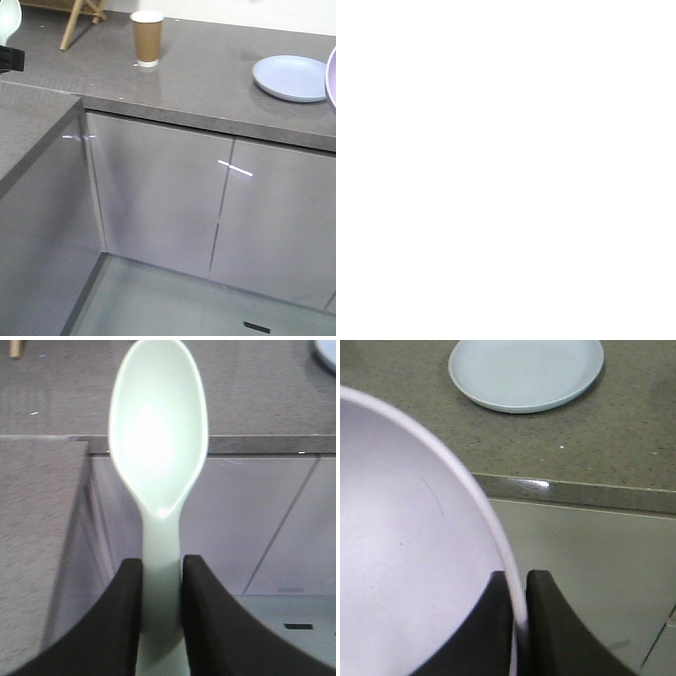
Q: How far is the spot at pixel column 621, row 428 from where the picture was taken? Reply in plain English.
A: Looking through the camera, the spot at pixel column 621, row 428 is about 53.0 centimetres away.
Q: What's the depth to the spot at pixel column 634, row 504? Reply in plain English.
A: Looking through the camera, the spot at pixel column 634, row 504 is about 49.7 centimetres away.
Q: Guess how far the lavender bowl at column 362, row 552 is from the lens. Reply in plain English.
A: The lavender bowl at column 362, row 552 lies at roughly 15.7 centimetres from the camera.
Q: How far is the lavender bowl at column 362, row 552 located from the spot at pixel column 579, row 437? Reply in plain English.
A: The lavender bowl at column 362, row 552 and the spot at pixel column 579, row 437 sit about 41.3 centimetres from each other.
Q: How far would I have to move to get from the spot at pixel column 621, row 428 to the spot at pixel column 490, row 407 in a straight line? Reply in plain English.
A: The distance from the spot at pixel column 621, row 428 to the spot at pixel column 490, row 407 is 17.3 centimetres.
